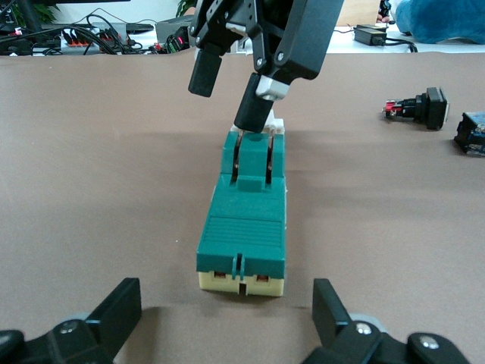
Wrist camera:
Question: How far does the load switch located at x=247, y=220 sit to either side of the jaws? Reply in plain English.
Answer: Measured sideways from the fingers, the position of the load switch located at x=247, y=220 is 1.2 centimeters right.

